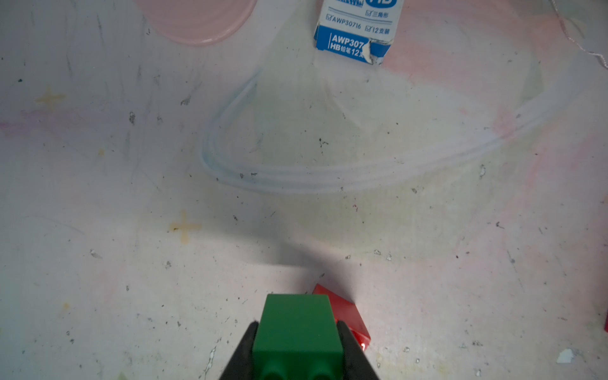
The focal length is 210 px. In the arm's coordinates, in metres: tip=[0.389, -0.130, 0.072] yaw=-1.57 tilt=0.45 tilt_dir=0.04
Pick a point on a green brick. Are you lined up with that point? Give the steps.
Green brick: at (298, 351)
Spot straight below the gripper: (297, 324)
Error right in the picture ≈ 0.001 m
Error up in the picture ≈ 0.007 m (measured in the arm's xy plane; from this camera angle, the point appears below the landing spot)
Picture right, in the arm's axes = (cos(yaw), sin(yaw)) = (cos(-1.57), sin(-1.57)) = (0.001, -1.000)
Picture up, in the arm's axes = (-sin(yaw), cos(yaw)) = (1.000, 0.001)
Move = error right · picture right + error up · picture up = 0.001 · (0.001, -1.000) + 0.007 · (1.000, 0.001) = (0.007, -0.001) m
New position = tip + move = (0.389, -0.130) + (0.007, -0.001) = (0.396, -0.131) m
Distance to move = √(0.007² + (-0.001)²) = 0.007 m
Lined up (within 0.02 m)? 0.007 < 0.02, so yes
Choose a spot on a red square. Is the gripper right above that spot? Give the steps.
Red square: at (345, 310)
Spot straight below the gripper: (297, 324)
Error right in the picture ≈ 0.031 m
Error up in the picture ≈ -0.017 m (measured in the arm's xy plane; from this camera angle, the point appears above the landing spot)
Picture right, in the arm's axes = (cos(yaw), sin(yaw)) = (cos(-1.57), sin(-1.57)) = (0.001, -1.000)
Picture up, in the arm's axes = (-sin(yaw), cos(yaw)) = (1.000, 0.001)
Move = error right · picture right + error up · picture up = 0.031 · (0.001, -1.000) + (-0.017) · (1.000, 0.001) = (-0.017, -0.031) m
New position = tip + move = (0.389, -0.130) + (-0.017, -0.031) = (0.372, -0.161) m
Distance to move = √((-0.017)² + (-0.031)²) = 0.035 m
Lined up (within 0.02 m)? 0.035 ≥ 0.02, so no
